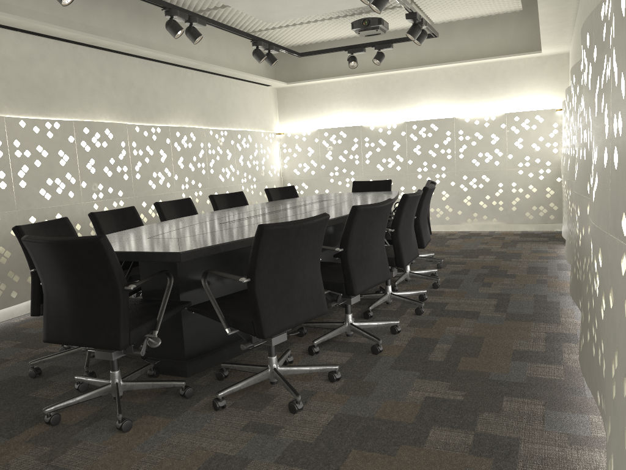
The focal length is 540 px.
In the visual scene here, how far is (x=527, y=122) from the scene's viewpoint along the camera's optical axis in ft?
20.9

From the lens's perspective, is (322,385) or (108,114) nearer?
(322,385)

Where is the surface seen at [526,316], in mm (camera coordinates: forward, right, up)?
(3198, 1257, -478)

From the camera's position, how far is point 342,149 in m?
7.18

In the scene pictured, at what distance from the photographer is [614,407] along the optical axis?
120 cm

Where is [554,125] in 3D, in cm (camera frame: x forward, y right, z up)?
(627, 279, 126)

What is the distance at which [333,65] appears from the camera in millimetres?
7209

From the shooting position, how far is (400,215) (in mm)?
3227

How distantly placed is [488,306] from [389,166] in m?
3.91

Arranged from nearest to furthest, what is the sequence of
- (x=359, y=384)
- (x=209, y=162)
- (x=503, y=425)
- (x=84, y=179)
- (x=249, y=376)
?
(x=503, y=425) < (x=359, y=384) < (x=249, y=376) < (x=84, y=179) < (x=209, y=162)

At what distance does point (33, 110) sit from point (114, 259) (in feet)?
8.56

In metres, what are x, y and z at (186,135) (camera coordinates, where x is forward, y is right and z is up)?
(5.57, -1.30, 1.02)

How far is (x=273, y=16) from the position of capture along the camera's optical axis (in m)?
4.38

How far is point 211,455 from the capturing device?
1.86m

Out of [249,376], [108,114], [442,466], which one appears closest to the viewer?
[442,466]

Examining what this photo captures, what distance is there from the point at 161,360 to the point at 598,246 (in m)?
1.97

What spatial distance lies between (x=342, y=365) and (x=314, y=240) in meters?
0.70

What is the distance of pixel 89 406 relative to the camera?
231 centimetres

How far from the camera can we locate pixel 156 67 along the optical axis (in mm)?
5271

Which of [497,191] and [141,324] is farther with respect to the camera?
[497,191]

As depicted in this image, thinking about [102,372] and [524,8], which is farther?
[524,8]

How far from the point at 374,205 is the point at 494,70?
4549 millimetres

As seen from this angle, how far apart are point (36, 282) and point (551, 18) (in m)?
4.26
